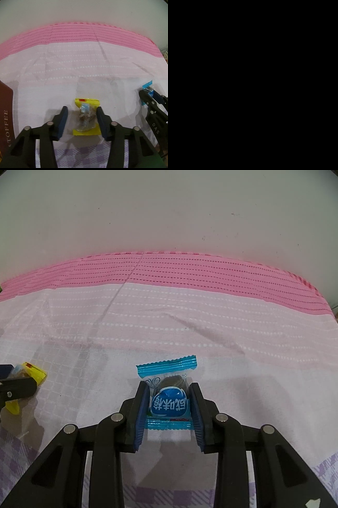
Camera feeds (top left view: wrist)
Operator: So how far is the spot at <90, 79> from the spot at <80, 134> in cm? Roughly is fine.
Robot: 10 cm.
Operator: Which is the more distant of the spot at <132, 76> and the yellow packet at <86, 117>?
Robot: The spot at <132, 76>.
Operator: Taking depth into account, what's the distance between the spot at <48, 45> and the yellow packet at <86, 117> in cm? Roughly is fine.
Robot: 20 cm.
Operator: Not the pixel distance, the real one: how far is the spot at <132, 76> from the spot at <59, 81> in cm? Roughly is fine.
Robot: 17 cm.
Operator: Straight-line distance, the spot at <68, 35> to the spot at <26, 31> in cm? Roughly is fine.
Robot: 22 cm.
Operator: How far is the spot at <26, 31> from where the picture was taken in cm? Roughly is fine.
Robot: 22 cm.
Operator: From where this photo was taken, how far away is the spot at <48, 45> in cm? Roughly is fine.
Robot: 19 cm.
